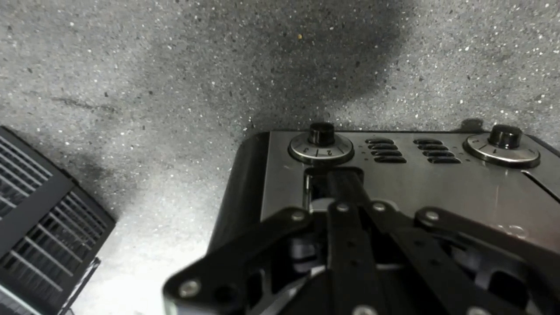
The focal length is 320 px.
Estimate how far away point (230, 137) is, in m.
0.291
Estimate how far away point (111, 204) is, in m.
0.333
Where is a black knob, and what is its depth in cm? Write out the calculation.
Pixel: (504, 138)
Opposite edges: (502, 148), (507, 125)
Span in pixels = √((507 - 502)² + (148 - 125)²) = 24 px
True span ≈ 1.7 cm
Distance = focal length · true span / span in pixels = 320 · 1.7 / 24 = 22.7 cm
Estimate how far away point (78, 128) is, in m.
0.290
